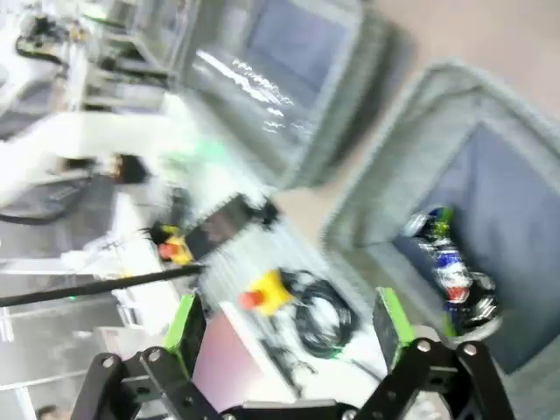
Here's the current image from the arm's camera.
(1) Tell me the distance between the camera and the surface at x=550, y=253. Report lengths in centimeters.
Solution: 20.7 centimeters.
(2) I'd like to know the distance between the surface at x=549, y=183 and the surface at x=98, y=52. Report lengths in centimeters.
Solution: 229.5 centimeters.
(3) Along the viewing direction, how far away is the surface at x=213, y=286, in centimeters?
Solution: 84.9 centimeters.
